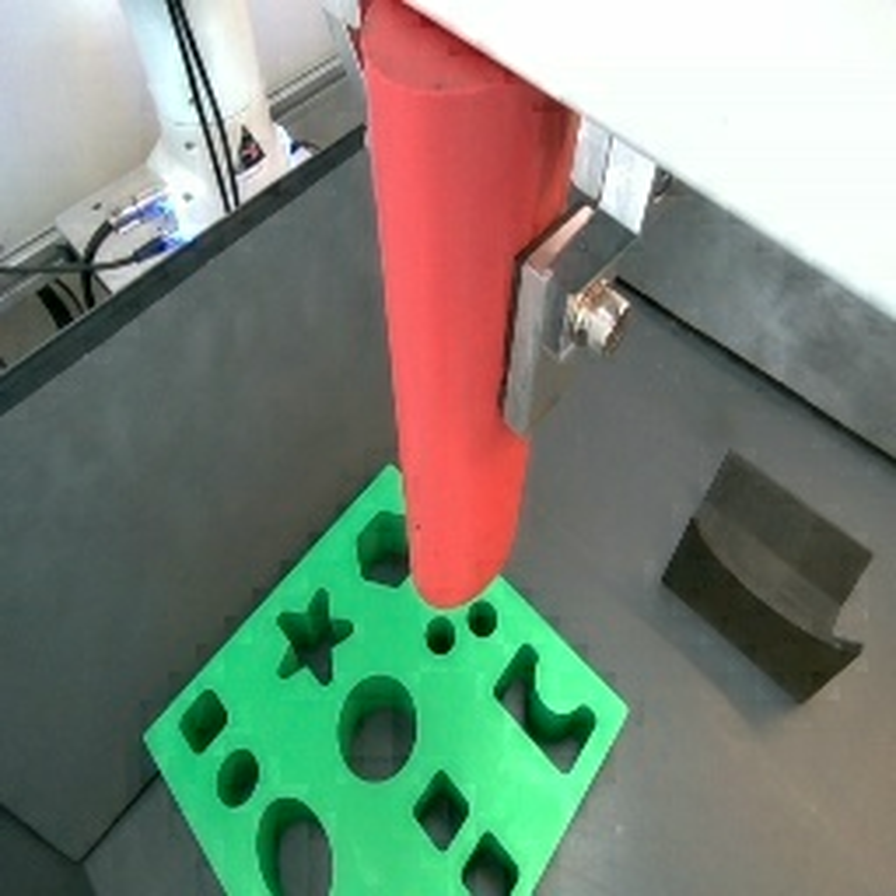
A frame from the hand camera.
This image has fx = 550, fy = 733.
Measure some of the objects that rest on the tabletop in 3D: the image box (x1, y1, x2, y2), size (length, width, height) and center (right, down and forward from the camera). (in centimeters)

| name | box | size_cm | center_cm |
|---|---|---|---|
| black curved block | [662, 455, 872, 700] | [11.8, 11.2, 6.5] | [25.7, 6.8, 43.6] |

